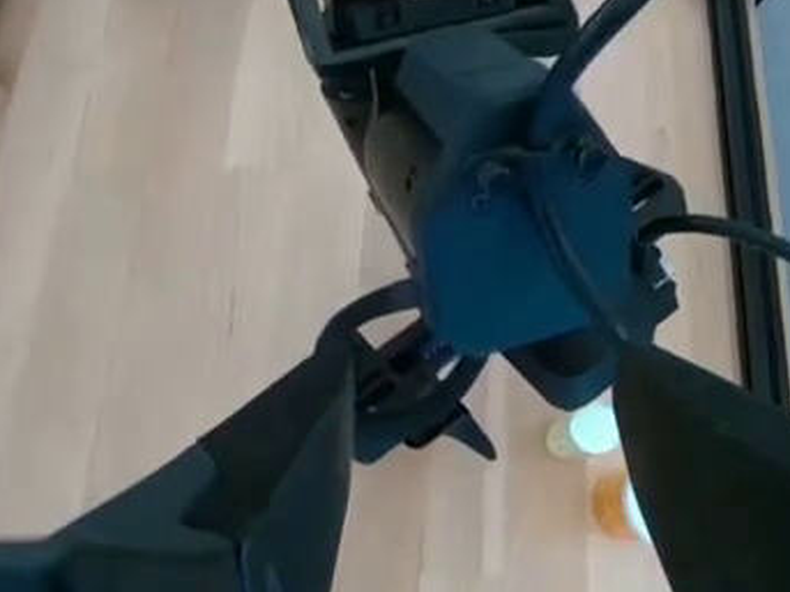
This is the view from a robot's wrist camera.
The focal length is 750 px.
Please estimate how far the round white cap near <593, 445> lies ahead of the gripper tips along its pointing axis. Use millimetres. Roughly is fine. Approximately 229 millimeters.
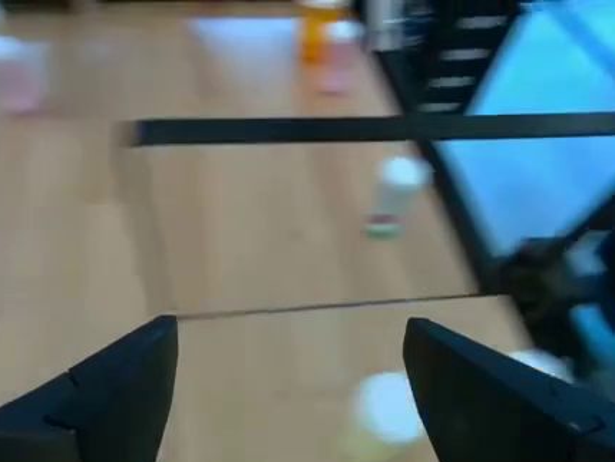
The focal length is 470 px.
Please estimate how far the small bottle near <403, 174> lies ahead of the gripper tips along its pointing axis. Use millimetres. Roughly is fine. Approximately 211 millimeters.
